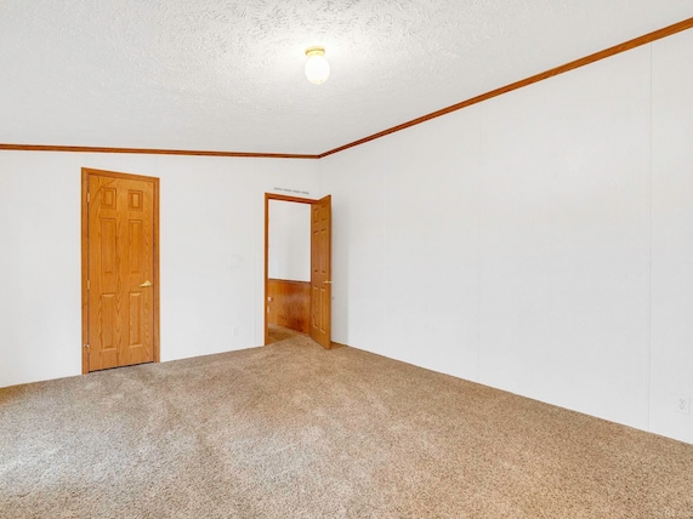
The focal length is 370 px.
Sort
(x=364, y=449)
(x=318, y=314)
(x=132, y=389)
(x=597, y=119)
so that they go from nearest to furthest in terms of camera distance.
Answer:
(x=364, y=449) < (x=597, y=119) < (x=132, y=389) < (x=318, y=314)

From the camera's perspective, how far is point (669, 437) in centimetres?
266

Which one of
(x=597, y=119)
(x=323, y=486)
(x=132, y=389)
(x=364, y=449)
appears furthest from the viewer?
(x=132, y=389)

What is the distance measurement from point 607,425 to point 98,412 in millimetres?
4065

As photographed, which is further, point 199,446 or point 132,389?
point 132,389

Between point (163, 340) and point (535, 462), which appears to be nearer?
point (535, 462)

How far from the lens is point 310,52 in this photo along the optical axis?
8.31 ft

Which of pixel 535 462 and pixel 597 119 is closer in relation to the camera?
pixel 535 462

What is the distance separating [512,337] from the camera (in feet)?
11.4

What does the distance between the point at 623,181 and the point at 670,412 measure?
1692 millimetres

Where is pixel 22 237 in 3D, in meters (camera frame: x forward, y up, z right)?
(3.79, 0.24, -3.42)

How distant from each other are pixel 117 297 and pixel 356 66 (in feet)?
12.1

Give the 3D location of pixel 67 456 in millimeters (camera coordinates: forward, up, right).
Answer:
(2362, -1293, -1832)

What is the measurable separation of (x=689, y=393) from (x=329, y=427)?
250 centimetres

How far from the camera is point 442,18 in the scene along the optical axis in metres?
2.30

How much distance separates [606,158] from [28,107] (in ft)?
15.7

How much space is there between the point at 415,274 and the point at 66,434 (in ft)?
11.5

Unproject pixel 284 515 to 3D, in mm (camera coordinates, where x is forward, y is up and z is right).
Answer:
(1847, -1291, -314)

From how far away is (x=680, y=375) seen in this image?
103 inches

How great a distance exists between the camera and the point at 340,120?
4062mm

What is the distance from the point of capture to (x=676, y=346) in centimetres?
264

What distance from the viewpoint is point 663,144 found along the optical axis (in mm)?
2699

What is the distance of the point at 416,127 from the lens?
171 inches
